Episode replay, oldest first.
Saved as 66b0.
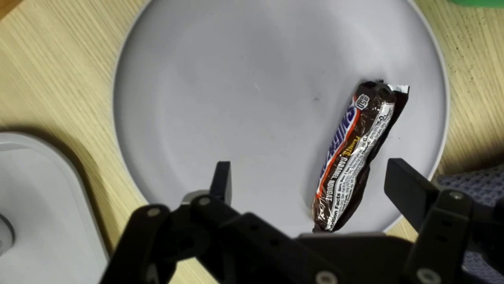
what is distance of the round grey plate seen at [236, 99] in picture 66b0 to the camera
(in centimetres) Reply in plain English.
From the lens, the round grey plate seen at [236, 99] in picture 66b0 is about 24 centimetres away.
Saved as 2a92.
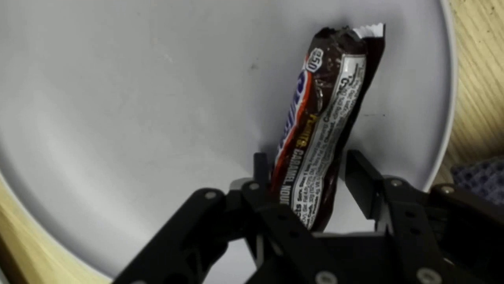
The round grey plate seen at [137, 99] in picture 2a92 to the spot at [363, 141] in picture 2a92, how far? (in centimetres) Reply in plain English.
The Euclidean distance from the round grey plate seen at [137, 99] in picture 2a92 to the spot at [363, 141] in picture 2a92 measures 13 centimetres.
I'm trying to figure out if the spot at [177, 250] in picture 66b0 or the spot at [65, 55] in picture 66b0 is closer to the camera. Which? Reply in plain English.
In the comparison between the spot at [177, 250] in picture 66b0 and the spot at [65, 55] in picture 66b0, the closer to the camera is the spot at [177, 250] in picture 66b0.
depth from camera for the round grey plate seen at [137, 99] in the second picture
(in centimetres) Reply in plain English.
The round grey plate seen at [137, 99] in the second picture lies at roughly 17 centimetres from the camera.
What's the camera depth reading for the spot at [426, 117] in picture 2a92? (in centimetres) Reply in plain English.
The spot at [426, 117] in picture 2a92 is at a depth of 15 centimetres.
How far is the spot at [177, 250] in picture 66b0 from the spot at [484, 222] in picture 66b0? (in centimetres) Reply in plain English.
The real-world distance between the spot at [177, 250] in picture 66b0 and the spot at [484, 222] in picture 66b0 is approximately 11 centimetres.
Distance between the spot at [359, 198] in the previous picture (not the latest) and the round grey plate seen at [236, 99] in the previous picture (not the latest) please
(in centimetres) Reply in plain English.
The distance separating the spot at [359, 198] in the previous picture (not the latest) and the round grey plate seen at [236, 99] in the previous picture (not the latest) is roughly 13 centimetres.
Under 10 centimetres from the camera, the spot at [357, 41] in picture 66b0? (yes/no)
no
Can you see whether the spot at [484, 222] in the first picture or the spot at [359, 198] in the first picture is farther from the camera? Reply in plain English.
For the spot at [484, 222] in the first picture versus the spot at [359, 198] in the first picture, the deeper object is the spot at [359, 198] in the first picture.
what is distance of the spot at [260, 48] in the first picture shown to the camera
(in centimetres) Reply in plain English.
Judging by eye, the spot at [260, 48] in the first picture shown is 22 centimetres from the camera.
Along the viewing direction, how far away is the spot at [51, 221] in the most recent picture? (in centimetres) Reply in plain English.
Along the camera's viewing axis, the spot at [51, 221] in the most recent picture is 20 centimetres out.
